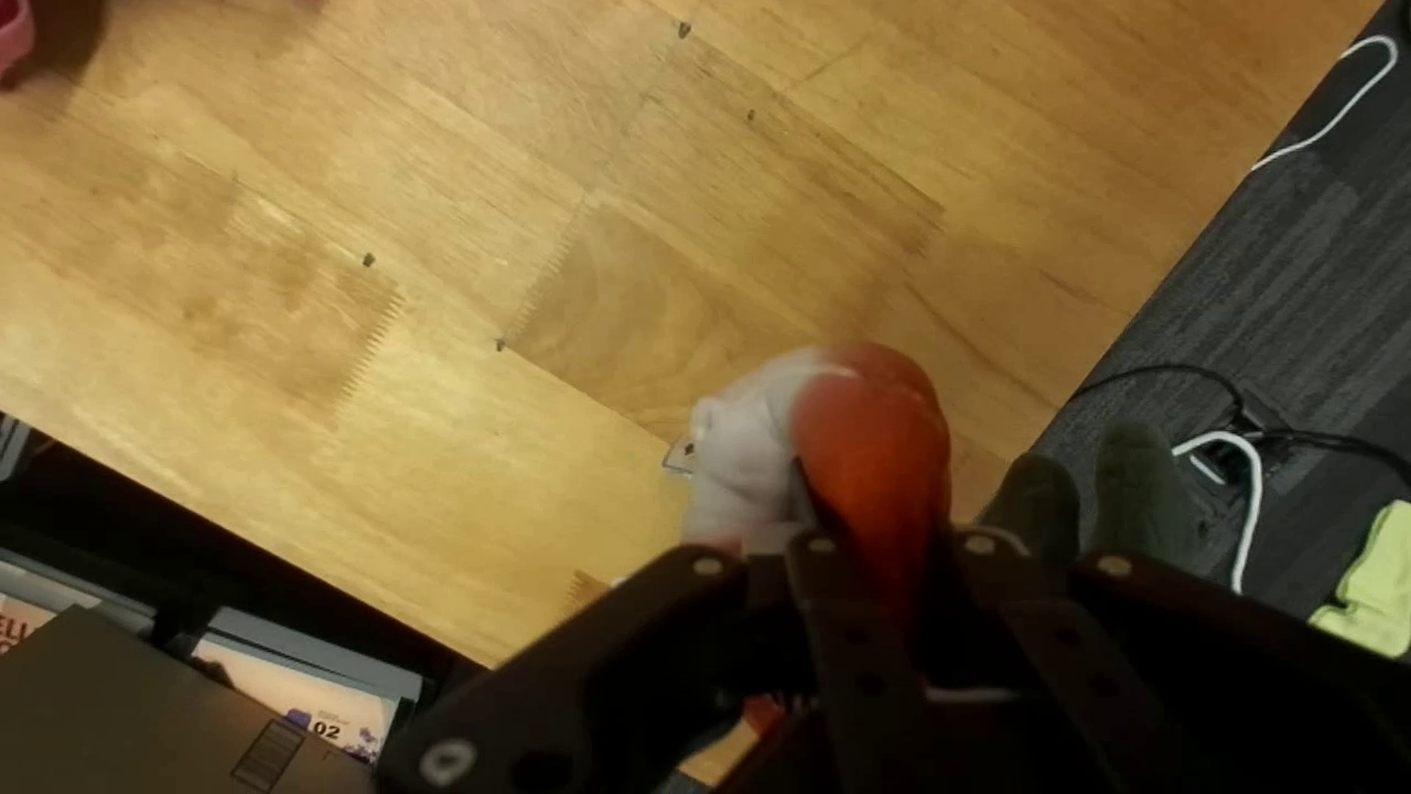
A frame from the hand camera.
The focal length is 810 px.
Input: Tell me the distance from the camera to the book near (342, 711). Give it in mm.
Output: about 785 mm
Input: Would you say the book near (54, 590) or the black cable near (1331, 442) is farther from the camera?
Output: the black cable
